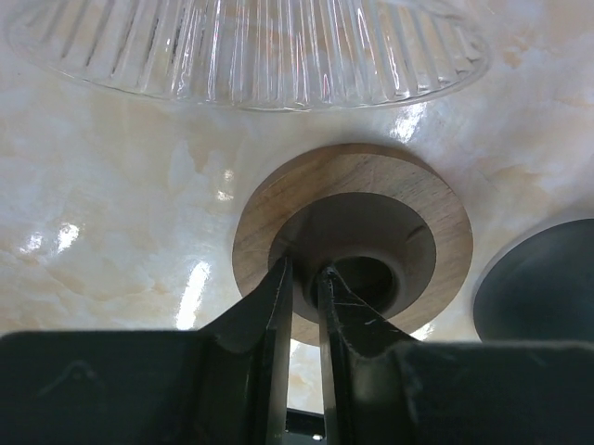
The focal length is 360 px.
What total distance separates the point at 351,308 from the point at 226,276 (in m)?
0.090

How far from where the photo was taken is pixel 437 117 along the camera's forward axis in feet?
0.448

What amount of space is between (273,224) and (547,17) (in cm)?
12.0

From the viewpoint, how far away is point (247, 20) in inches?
4.59

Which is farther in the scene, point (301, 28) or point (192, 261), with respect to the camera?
point (192, 261)

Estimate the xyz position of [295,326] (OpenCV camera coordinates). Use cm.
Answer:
(-0.3, 4.9, 17.2)

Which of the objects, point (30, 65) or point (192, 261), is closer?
point (30, 65)

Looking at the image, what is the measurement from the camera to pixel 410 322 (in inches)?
6.77

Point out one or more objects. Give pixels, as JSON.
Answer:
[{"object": "clear ribbed glass dripper", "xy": [251, 46]}]

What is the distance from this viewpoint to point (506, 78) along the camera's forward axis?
0.131 meters

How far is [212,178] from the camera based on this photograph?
5.66 inches

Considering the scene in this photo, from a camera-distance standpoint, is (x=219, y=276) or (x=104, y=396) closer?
(x=104, y=396)

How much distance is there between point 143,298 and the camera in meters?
0.173

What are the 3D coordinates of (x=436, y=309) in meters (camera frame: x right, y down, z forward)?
(0.063, 0.040, 0.169)

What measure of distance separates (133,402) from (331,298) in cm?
7.4

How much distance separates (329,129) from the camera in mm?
136

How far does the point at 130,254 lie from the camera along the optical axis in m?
0.160

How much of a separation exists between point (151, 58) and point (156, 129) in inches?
0.95
